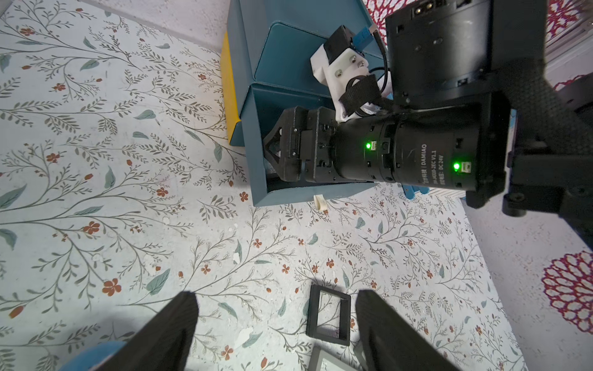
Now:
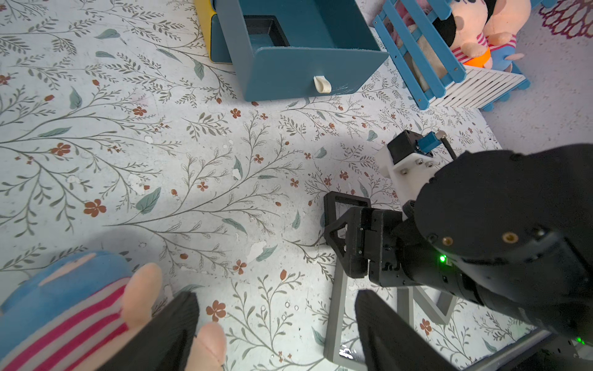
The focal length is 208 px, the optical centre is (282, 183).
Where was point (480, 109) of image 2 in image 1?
[461, 199]
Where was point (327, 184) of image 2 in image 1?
[314, 271]
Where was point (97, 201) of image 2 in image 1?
[115, 281]
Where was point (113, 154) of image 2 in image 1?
[134, 234]
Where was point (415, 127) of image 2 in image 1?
[401, 216]
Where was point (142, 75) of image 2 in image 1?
[169, 156]
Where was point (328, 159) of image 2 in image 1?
[318, 246]
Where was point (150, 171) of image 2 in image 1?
[163, 252]
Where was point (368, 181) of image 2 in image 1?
[351, 270]
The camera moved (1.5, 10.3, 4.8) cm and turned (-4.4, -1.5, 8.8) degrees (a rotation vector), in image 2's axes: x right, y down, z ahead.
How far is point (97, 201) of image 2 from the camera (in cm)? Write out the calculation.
Same point in image 1: (115, 281)
Lens distortion: small, but non-square pixels can throw off triangulation
Depth ≈ 21.8 cm
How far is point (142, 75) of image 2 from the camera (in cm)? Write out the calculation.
Same point in image 1: (169, 156)
Lens distortion: small, but non-square pixels can throw off triangulation
Depth ≈ 28.9 cm
